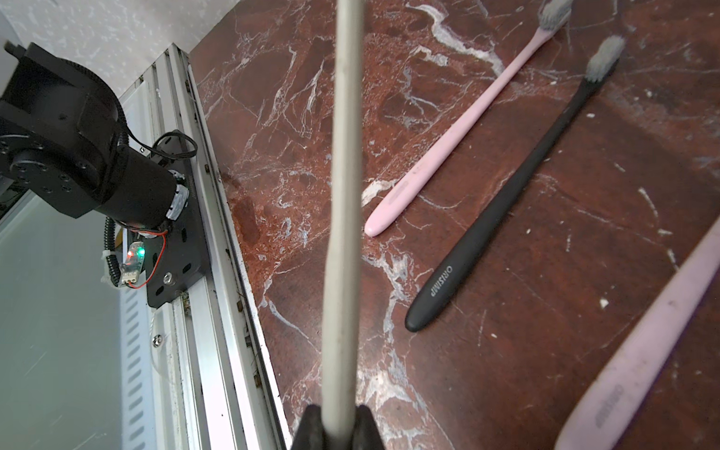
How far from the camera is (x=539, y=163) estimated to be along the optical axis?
7.46 inches

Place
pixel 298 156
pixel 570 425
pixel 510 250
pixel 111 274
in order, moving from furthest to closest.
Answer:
pixel 111 274, pixel 298 156, pixel 510 250, pixel 570 425

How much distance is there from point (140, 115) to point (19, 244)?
11.60 inches

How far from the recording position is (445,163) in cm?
21.6

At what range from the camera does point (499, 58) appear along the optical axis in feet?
0.756

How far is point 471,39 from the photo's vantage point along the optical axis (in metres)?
0.246

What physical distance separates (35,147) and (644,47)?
0.373m

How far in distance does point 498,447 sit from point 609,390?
2.02 inches

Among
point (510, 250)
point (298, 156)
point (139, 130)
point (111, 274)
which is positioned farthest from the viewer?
point (139, 130)

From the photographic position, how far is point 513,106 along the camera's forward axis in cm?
21.2

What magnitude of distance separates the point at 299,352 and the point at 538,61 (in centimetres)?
23.5

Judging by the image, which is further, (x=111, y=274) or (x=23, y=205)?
(x=23, y=205)

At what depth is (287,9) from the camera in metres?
0.379

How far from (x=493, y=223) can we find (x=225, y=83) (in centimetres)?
34.8

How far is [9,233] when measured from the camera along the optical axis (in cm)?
51.0

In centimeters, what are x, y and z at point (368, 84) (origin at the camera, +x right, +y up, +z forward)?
(0.5, 11.0, 27.3)

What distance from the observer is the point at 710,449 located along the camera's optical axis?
0.414ft

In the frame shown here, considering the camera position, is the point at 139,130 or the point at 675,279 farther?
the point at 139,130

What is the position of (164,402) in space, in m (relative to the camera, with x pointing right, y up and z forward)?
(-0.153, -0.129, 0.231)

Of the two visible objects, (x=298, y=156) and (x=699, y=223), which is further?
(x=298, y=156)

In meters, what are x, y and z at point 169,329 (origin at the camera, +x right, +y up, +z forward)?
(-0.164, -0.084, 0.257)

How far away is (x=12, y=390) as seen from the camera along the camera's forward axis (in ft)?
1.072

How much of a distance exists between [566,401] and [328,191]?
18.3 cm
